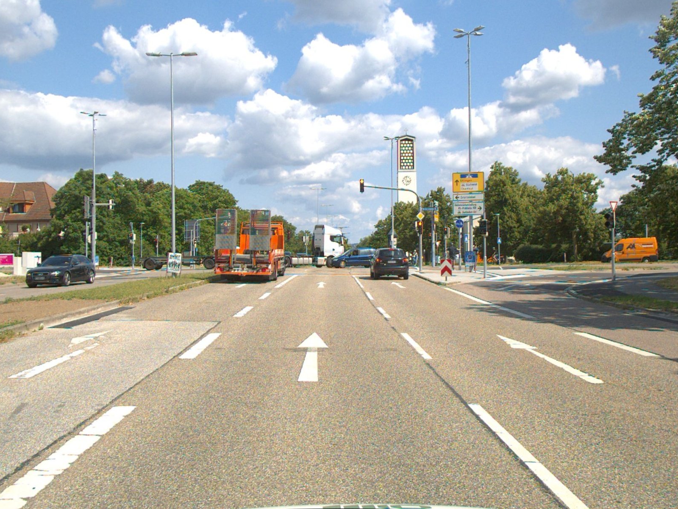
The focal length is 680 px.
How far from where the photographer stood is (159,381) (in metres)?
8.03

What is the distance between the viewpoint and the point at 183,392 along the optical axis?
7.46 meters

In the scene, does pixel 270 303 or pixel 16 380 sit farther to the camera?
pixel 270 303

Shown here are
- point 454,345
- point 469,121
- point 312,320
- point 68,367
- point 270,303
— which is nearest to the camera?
point 68,367

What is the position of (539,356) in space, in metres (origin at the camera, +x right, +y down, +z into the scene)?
(2.97, 1.45, 10.15)

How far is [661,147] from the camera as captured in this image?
994 inches

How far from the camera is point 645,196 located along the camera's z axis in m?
25.9

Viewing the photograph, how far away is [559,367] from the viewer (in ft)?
30.4

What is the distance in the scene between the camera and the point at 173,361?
9479mm

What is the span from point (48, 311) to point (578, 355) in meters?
11.2

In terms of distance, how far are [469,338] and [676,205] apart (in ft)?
58.4

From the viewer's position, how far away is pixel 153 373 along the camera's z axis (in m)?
8.62

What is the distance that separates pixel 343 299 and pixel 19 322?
10.9 metres

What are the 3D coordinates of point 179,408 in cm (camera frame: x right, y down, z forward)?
(-157, 144, 673)

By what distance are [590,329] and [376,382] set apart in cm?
757

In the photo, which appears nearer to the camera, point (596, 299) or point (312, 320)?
point (312, 320)

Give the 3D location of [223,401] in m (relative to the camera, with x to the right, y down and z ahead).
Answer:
(-1.17, 1.43, 6.99)

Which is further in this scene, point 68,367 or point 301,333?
point 301,333

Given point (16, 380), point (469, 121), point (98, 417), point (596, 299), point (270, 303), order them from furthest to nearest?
point (469, 121)
point (596, 299)
point (270, 303)
point (16, 380)
point (98, 417)

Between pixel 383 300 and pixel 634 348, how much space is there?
10.9m

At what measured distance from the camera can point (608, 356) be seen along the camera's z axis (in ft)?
33.7

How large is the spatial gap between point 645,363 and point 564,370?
1526mm

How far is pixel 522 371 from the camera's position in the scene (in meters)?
9.02
